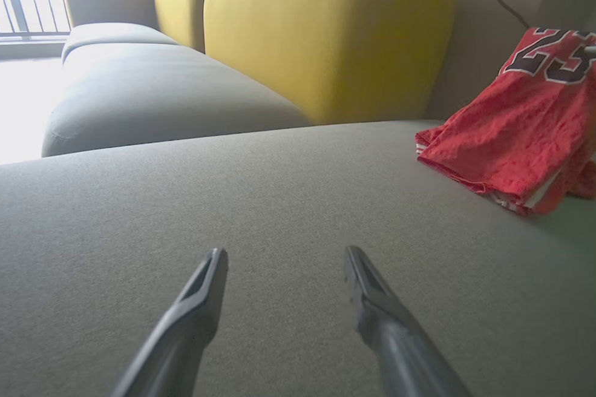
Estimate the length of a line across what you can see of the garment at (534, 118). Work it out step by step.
Physical size ≈ 20.7 cm
Edges: (492, 194), (583, 32)
Size in the image = √((583 − 492)² + (194 − 32)²) = 186 px
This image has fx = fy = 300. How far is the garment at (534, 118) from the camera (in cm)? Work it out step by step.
Depth = focal length × physical size ÷ size in the image = 300 × 20.7 ÷ 186 = 33.4 cm
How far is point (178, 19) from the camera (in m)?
1.737
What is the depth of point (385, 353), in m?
0.072
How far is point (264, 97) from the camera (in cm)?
76.1
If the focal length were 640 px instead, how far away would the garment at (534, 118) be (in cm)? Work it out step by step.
Depth = focal length × physical size ÷ size in the image = 640 × 20.7 ÷ 186 = 71.2 cm
